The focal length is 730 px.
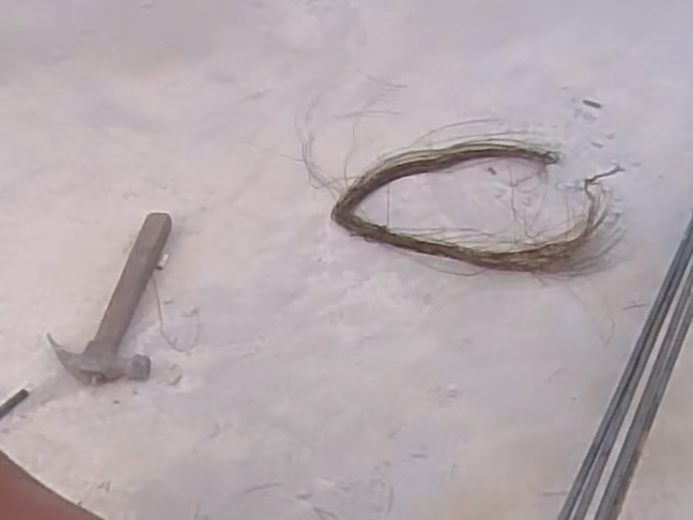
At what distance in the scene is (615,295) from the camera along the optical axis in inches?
41.17

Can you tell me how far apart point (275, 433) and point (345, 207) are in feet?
1.359

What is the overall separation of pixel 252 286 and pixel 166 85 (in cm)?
63.4

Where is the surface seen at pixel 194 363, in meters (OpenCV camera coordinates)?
(-0.200, 0.136, 0.975)

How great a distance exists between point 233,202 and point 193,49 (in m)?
0.648

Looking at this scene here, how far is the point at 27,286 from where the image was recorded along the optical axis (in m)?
1.064

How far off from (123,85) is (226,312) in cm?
67.8

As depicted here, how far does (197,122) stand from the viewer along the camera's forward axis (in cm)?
135.6

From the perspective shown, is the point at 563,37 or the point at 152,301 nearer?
the point at 152,301

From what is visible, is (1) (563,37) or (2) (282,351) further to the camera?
(1) (563,37)

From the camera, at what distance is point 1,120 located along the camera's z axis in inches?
54.77

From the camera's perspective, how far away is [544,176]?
122.6 cm

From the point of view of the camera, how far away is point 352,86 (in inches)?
67.22

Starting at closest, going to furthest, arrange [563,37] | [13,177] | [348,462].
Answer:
[348,462], [13,177], [563,37]

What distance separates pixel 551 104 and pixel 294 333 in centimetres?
90.1

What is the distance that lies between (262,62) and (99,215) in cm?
62.0

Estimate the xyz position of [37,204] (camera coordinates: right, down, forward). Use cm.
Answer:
(-49.4, -8.9, 119.7)

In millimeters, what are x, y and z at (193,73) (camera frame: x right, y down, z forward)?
(-335, -409, 1610)

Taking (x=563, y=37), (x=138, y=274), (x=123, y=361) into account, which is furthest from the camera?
(x=563, y=37)

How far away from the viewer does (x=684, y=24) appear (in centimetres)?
159.5

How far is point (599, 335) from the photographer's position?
3.338ft

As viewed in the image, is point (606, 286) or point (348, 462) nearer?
point (348, 462)

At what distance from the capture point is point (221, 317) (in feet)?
3.383
